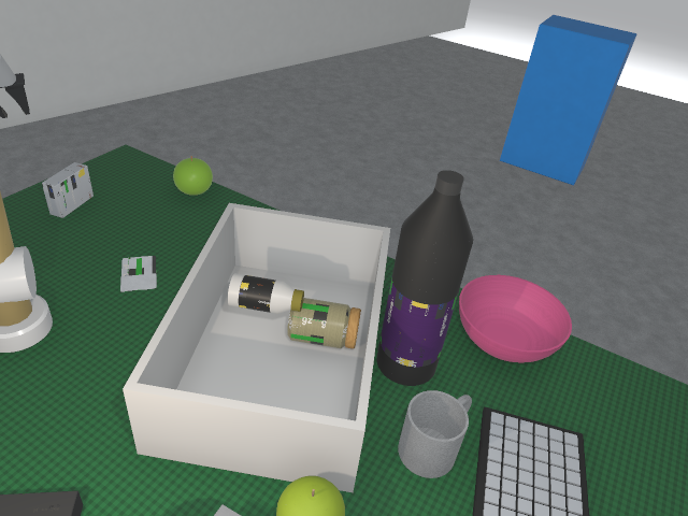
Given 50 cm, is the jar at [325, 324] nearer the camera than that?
no
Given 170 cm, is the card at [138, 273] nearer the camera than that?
yes
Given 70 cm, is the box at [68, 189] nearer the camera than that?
no
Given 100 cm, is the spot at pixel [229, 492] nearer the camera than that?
yes
